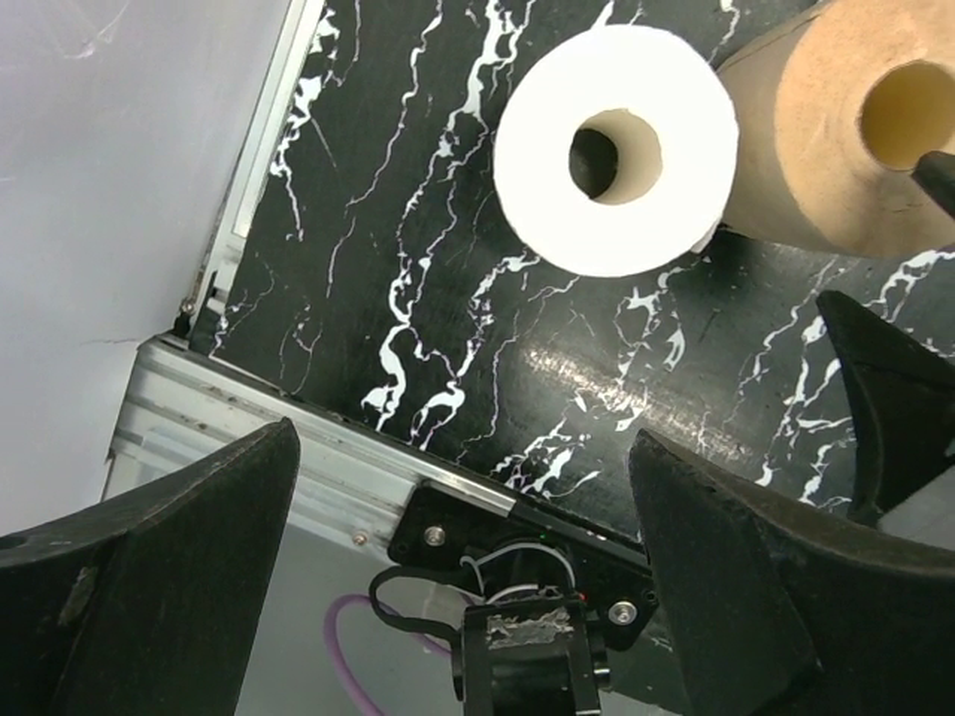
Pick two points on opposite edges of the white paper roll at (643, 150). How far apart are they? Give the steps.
True span: about 10.3 cm
Opposite edges: (494, 150), (736, 150)
Span in pixels = 736 - 494 = 242 px
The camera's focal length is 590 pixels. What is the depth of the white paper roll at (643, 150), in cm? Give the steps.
Depth = focal length * true span / span in pixels = 590 * 10.3 / 242 = 25.1 cm
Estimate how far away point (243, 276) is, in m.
0.377
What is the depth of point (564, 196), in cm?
25.6
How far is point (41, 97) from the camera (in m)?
0.217
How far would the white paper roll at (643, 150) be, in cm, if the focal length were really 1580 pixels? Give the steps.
Depth = focal length * true span / span in pixels = 1580 * 10.3 / 242 = 67.2 cm
